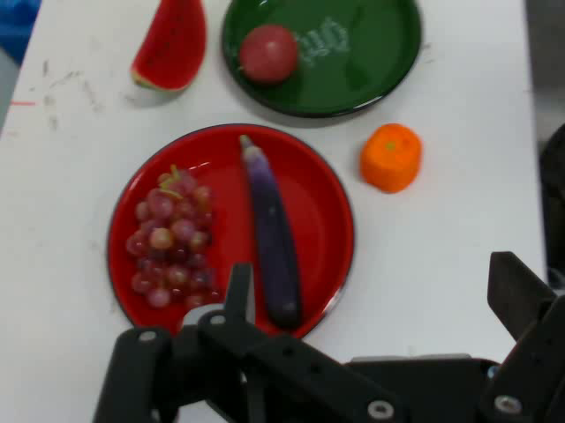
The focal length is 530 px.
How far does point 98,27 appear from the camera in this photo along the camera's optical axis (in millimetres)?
671

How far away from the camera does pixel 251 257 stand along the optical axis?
21.18 inches

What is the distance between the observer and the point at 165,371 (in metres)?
0.125

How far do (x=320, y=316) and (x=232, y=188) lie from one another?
0.172 m

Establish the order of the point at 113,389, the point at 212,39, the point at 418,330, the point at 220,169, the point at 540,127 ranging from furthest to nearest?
the point at 540,127 → the point at 212,39 → the point at 220,169 → the point at 418,330 → the point at 113,389

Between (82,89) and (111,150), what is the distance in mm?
95

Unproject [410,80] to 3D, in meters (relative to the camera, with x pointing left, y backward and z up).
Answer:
(-0.139, -0.587, 0.143)

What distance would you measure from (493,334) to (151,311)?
0.315m

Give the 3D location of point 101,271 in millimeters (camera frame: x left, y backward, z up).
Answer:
(190, -560, -64)

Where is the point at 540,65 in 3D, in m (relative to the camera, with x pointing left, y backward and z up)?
(-0.569, -1.191, 0.322)

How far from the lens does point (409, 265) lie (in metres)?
0.518

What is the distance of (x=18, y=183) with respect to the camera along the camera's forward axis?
608 millimetres

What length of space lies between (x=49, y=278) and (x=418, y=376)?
1.743ft

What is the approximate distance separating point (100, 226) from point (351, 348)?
294 mm

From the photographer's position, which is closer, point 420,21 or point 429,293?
point 429,293

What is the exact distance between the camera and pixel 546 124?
1136mm

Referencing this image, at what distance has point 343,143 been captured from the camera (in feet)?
1.869

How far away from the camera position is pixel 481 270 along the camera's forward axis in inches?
19.99

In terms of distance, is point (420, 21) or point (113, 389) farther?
point (420, 21)

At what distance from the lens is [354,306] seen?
51.2cm

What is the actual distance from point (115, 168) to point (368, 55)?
1.015 feet

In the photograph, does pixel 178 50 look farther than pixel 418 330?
Yes

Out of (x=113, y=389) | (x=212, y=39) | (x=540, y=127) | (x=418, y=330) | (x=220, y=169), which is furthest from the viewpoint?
(x=540, y=127)
